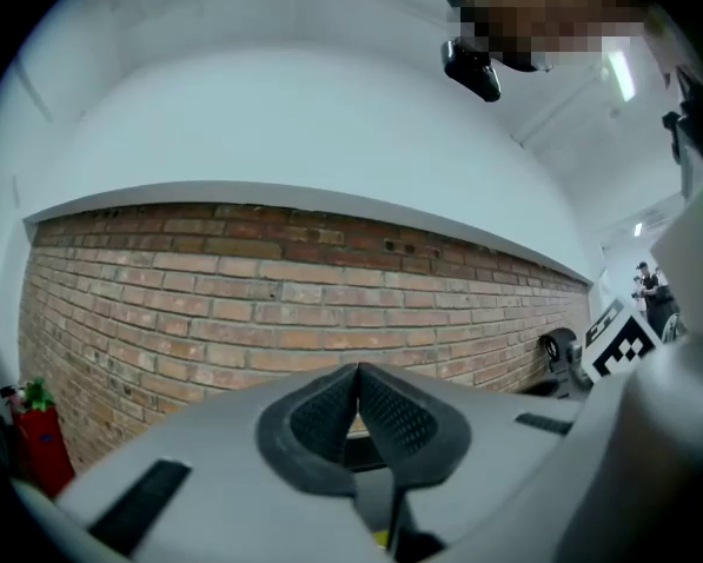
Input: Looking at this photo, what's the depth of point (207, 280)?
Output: 40cm.
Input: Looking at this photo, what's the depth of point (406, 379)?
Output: 8cm.
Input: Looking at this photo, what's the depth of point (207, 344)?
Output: 37cm.
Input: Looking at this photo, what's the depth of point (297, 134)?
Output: 40cm.
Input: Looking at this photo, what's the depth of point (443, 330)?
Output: 53cm.
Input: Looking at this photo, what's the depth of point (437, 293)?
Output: 56cm.
